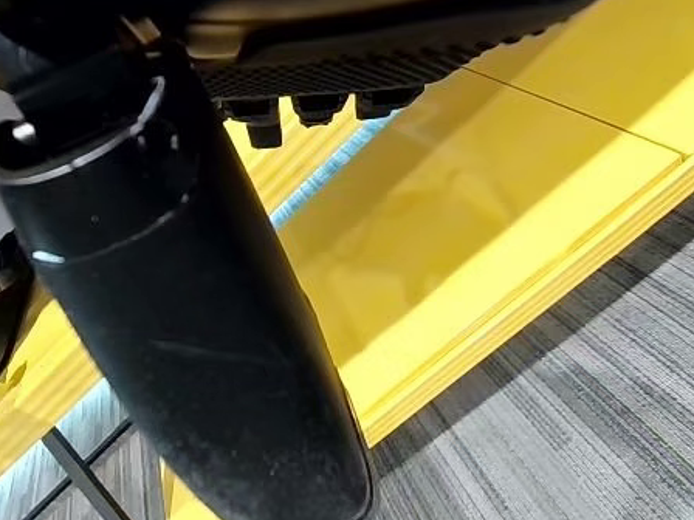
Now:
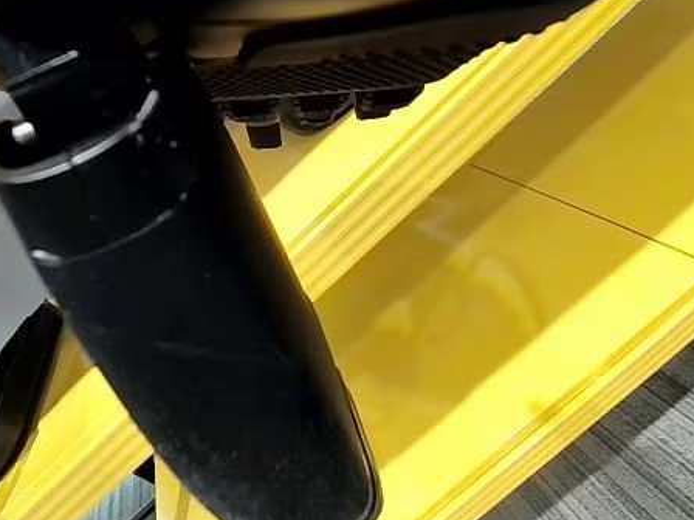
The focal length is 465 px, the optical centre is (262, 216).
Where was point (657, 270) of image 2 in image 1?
[623, 162]
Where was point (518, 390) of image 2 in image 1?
[486, 276]
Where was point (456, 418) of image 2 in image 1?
[428, 304]
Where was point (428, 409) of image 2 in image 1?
[403, 298]
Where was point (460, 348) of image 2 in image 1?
[435, 243]
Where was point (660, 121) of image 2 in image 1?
[645, 13]
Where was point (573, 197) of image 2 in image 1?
[553, 93]
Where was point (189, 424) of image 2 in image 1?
on the gripper
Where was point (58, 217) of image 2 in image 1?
on the gripper
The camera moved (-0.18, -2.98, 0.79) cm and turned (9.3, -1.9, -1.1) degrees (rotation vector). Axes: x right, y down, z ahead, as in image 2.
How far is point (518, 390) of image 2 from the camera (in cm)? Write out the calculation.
In image 1: (486, 276)
Lens distortion: small
Corrected for the turn = (486, 276) rotated by (-9.3, 1.9, 1.1) degrees = (512, 362)
Shift in y = 362 - 390 = -28 px
Pixels from centre = 362 - 216 = 146 px
Depth = (focal length × move down - pixels from centre × move ahead) / shift = (465 × (-2.98) - 146 × 0.79) / (-28) = (-1385.7 - 115.34) / (-28) = -1501.04 / (-28) = 53.6 cm
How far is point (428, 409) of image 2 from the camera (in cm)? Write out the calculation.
In image 1: (403, 298)
Lens distortion: small
Corrected for the turn = (403, 298) rotated by (-9.3, 1.9, 1.1) degrees = (424, 383)
Shift in y = 383 - 409 = -26 px
Pixels from centre = 383 - 216 = 167 px
Depth = (focal length × move down - pixels from centre × move ahead) / shift = (465 × (-2.98) - 167 × 0.79) / (-26) = (-1385.7 - 131.93) / (-26) = -1517.63 / (-26) = 58.4 cm
